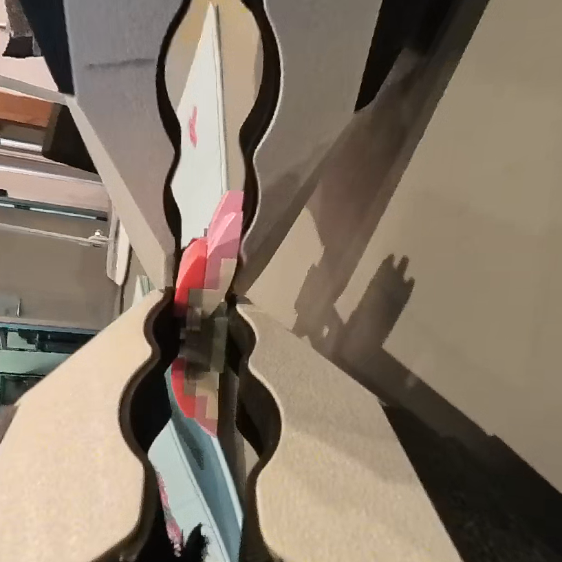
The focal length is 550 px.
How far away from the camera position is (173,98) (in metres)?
0.41

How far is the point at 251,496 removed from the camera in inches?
3.05

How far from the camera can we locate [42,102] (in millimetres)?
2980

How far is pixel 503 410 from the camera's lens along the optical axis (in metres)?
0.11

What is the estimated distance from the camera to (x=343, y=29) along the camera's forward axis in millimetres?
128

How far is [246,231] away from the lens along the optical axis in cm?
14.8

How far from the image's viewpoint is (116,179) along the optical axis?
13.5 centimetres

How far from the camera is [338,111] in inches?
5.37

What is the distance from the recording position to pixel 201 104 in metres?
0.34
